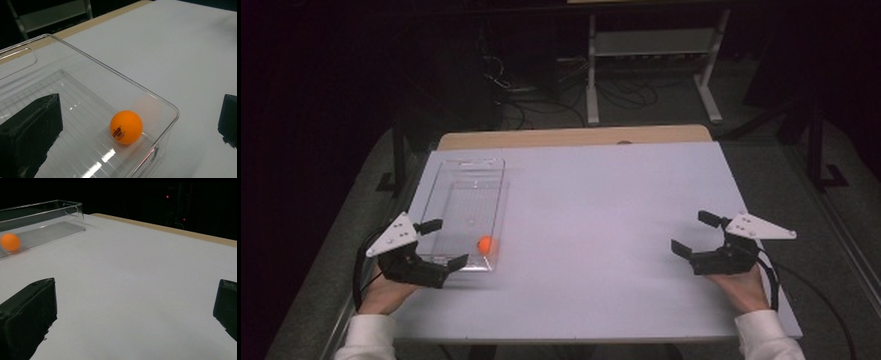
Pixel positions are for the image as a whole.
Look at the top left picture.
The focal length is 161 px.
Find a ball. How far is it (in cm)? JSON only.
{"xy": [127, 126], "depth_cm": 18.4}
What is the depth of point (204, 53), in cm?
36.3
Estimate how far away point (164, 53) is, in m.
0.37
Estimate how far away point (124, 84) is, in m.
0.20
